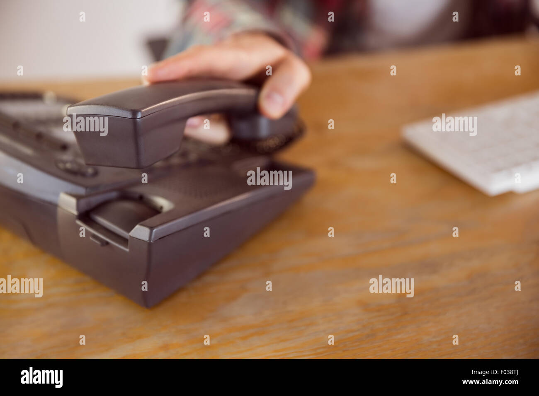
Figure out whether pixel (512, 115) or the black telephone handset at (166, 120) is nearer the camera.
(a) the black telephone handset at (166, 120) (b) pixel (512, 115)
a
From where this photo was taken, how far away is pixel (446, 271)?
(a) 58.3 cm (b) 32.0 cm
a
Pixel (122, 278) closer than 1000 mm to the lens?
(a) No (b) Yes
b
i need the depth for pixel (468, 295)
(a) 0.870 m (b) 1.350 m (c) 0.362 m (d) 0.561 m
d
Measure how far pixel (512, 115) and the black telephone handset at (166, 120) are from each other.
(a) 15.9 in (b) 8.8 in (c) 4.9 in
a
